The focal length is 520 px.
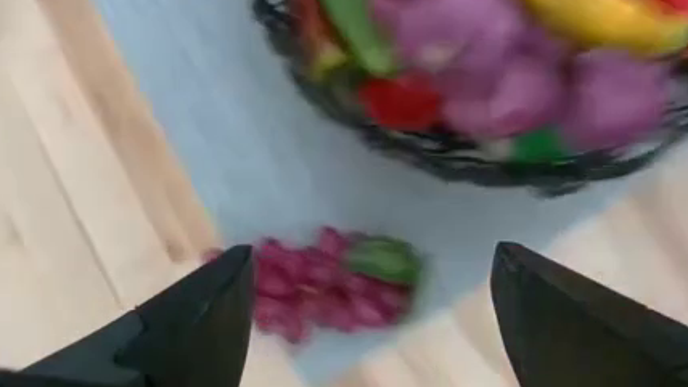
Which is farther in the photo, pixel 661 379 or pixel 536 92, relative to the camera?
pixel 536 92

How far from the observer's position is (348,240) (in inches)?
13.78

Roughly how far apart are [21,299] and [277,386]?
0.196m

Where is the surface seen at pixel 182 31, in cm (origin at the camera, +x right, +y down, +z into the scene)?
(-13.1, -13.1, 40.8)

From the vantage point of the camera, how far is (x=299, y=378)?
35.8 centimetres

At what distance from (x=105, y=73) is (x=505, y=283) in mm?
390

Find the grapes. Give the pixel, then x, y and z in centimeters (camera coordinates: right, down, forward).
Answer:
(320,280), at (-1.6, 5.6, 33.8)

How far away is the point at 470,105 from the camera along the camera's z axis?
9.70 inches

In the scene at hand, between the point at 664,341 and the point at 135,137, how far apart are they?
0.386 meters

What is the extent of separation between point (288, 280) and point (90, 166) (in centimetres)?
18.0

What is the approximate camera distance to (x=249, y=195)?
0.383 meters

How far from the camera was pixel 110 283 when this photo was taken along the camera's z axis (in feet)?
1.211

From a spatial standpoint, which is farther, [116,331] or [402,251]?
[402,251]

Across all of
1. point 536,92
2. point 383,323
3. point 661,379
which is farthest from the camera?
point 383,323

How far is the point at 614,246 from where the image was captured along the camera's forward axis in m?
0.378

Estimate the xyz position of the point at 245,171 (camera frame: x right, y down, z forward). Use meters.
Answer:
(-0.074, -0.017, 0.386)

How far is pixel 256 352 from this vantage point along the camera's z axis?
14.20 inches

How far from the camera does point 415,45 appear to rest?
0.222 meters
